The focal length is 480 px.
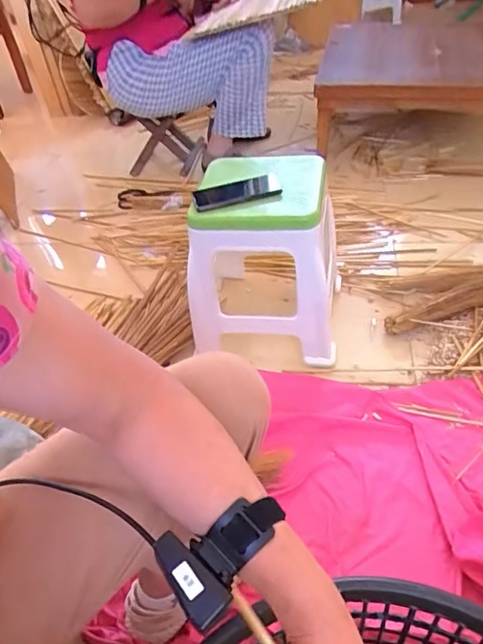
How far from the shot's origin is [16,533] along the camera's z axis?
1.397 feet

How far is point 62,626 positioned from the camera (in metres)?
0.425

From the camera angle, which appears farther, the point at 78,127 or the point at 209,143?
the point at 78,127

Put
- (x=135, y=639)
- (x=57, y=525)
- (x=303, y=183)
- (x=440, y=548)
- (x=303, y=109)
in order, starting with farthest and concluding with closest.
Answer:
(x=303, y=109), (x=303, y=183), (x=440, y=548), (x=135, y=639), (x=57, y=525)

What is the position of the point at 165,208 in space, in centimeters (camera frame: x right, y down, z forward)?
(-22.7, -33.6, 154.6)

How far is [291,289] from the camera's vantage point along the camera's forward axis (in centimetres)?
127.9

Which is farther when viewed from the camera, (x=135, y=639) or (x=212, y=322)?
(x=212, y=322)

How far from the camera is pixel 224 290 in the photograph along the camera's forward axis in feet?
4.330

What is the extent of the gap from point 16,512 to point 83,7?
4.611 ft

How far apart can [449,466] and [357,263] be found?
65.1 centimetres

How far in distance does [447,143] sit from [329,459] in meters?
1.538

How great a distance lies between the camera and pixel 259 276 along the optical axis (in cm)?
130.2

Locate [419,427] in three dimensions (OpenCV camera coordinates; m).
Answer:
(0.339, 0.203, 0.881)

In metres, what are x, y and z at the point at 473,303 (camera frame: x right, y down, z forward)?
(0.533, -0.039, 1.096)

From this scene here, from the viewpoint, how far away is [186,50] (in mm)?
1480

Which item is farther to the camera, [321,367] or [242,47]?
[242,47]

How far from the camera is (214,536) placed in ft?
1.073

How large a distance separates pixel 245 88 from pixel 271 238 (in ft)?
2.841

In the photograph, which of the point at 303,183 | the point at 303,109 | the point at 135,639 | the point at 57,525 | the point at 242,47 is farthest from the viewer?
the point at 303,109

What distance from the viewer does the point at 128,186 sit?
68.49 inches

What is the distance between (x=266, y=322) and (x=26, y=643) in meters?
0.695

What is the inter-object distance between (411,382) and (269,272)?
483mm

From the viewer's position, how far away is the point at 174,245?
1.406 m
